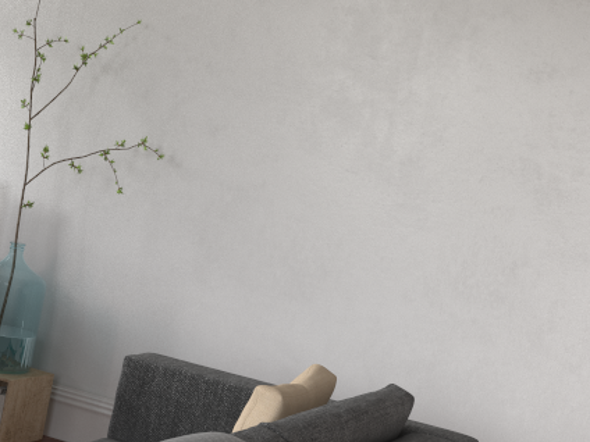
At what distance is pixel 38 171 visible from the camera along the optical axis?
5.73m

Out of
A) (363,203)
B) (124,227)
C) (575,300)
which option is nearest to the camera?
(575,300)

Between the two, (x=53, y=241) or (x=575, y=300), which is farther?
(x=53, y=241)

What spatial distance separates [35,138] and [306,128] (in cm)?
136

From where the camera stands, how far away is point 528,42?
16.2 feet

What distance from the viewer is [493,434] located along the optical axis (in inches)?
194

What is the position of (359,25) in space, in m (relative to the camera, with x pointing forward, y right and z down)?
(5.20, 0.27, -0.83)

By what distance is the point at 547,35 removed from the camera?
4914 mm

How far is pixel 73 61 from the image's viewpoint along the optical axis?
569 cm

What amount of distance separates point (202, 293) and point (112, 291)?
0.45m

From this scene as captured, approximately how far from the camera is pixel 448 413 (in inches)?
197

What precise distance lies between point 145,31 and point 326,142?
102 centimetres

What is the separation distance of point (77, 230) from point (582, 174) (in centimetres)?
228

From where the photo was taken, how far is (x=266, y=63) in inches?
210

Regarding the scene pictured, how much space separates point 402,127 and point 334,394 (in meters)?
1.15

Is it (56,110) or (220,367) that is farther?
(56,110)

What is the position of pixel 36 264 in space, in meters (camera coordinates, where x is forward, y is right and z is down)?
(5.72, -1.20, 0.20)

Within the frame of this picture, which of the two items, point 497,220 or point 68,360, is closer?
point 497,220

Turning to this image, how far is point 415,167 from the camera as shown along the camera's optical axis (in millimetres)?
5088

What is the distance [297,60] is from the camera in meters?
5.29

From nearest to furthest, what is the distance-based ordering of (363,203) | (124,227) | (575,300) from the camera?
(575,300) < (363,203) < (124,227)

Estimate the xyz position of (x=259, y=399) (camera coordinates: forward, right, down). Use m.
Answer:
(3.32, -0.10, 0.48)

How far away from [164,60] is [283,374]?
59.0 inches
